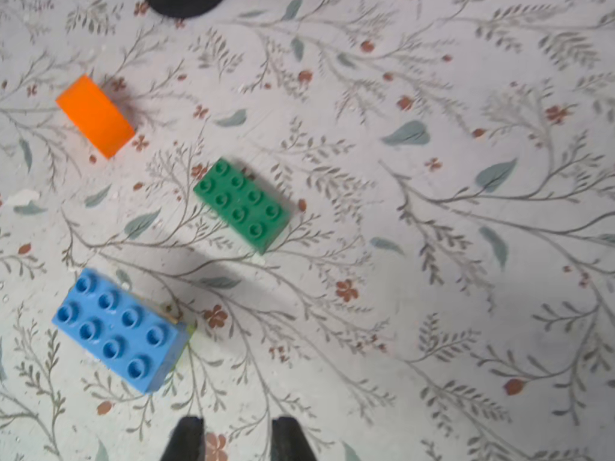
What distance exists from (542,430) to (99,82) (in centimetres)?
39.6

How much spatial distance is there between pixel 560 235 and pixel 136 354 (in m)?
0.264

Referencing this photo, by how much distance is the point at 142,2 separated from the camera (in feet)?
1.177

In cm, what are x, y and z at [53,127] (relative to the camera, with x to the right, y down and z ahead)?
(-22.5, -8.5, 32.0)

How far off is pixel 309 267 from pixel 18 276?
0.224 metres

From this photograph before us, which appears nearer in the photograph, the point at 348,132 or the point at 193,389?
the point at 193,389

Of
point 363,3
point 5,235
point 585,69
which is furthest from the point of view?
point 363,3

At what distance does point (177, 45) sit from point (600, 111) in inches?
12.70

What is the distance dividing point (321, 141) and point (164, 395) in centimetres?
20.1

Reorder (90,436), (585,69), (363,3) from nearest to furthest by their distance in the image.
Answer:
(90,436)
(585,69)
(363,3)

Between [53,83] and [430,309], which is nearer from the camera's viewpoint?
[430,309]

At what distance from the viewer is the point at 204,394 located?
0.258m

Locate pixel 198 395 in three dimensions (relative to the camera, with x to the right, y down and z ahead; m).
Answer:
(-0.072, 0.100, 0.258)

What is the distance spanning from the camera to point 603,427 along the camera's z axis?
256mm

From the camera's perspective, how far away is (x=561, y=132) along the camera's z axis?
0.307 meters

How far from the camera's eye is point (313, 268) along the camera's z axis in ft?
0.925

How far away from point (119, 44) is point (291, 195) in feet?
0.714

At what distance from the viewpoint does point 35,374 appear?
0.853 ft

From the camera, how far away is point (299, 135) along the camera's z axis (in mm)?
312

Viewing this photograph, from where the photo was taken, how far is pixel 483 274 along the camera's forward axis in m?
0.280

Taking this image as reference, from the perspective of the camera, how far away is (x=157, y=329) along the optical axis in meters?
0.189

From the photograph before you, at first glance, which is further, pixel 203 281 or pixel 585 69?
pixel 585 69

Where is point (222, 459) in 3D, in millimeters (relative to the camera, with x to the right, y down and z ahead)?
(-54, 131, 248)
